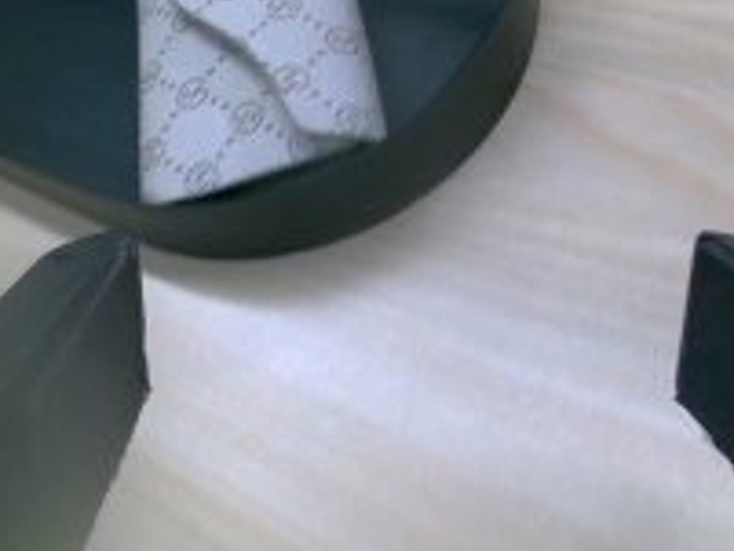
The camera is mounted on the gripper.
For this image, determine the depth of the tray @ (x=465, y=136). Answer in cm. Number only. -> 18.8
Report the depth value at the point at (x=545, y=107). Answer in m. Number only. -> 0.197
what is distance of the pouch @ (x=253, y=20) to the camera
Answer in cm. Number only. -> 19.2
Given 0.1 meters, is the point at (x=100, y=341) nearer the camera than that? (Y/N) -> Y
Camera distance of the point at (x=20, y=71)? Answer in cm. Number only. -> 24.8
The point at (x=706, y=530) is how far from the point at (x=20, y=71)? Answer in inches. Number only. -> 9.0
